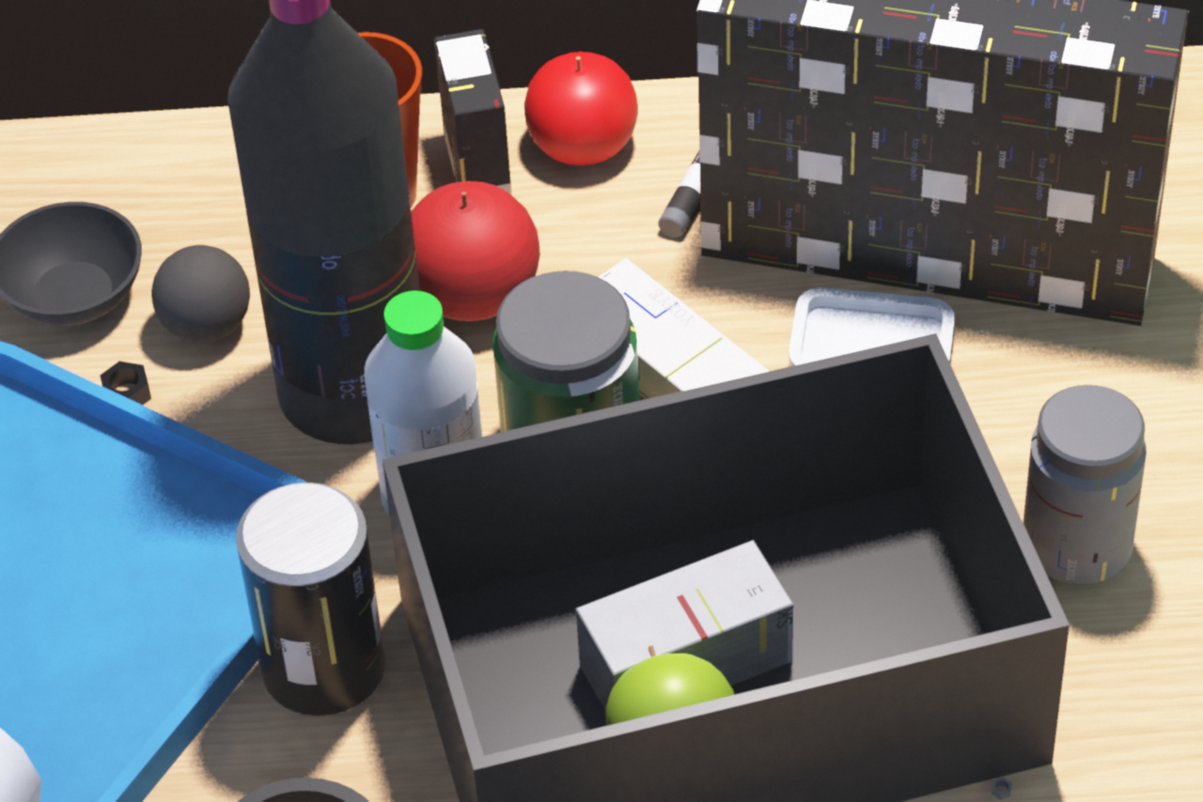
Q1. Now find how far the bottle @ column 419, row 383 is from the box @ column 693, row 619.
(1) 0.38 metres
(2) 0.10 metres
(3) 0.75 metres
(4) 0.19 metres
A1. (4)

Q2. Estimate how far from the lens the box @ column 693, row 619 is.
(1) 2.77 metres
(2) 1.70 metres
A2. (2)

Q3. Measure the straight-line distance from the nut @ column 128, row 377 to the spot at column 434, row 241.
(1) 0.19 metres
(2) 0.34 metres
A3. (1)

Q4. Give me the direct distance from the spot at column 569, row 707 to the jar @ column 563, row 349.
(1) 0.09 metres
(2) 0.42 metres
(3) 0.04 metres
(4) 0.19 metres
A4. (4)

